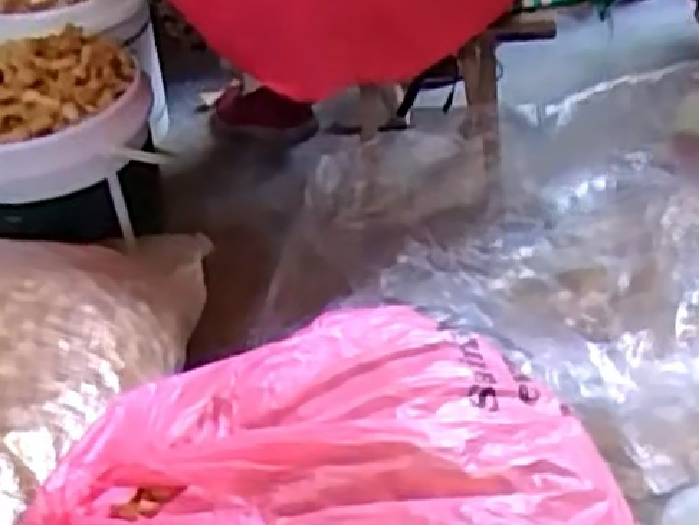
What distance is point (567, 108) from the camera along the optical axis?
134.7 cm

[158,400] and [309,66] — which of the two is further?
[309,66]

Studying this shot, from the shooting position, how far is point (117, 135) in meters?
1.120

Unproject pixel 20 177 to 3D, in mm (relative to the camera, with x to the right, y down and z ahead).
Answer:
(-344, -89, 1092)

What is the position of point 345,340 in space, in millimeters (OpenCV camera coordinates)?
(-3, 64, 864)

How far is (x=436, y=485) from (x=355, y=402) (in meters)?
0.092

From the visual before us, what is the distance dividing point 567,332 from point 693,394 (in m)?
0.137

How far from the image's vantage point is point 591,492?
2.490 ft

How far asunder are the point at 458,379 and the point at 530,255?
44.8 cm

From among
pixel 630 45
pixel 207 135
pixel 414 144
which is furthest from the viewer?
pixel 630 45

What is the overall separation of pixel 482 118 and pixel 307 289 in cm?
37.0

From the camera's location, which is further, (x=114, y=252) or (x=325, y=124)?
(x=325, y=124)

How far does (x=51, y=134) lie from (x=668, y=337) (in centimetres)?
65.1

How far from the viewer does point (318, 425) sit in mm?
757

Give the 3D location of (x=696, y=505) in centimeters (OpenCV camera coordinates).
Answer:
(14.5, 10.1, 43.2)

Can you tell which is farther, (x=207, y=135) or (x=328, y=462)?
(x=207, y=135)

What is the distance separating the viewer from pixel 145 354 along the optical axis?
966 millimetres

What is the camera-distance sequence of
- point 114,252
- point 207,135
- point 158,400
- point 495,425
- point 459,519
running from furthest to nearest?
point 207,135
point 114,252
point 158,400
point 495,425
point 459,519

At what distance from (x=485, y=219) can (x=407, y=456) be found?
60.8 cm

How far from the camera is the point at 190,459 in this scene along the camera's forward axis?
2.472 feet

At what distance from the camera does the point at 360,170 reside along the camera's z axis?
1320mm

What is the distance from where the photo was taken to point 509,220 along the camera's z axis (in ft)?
4.198

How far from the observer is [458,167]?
4.286 feet
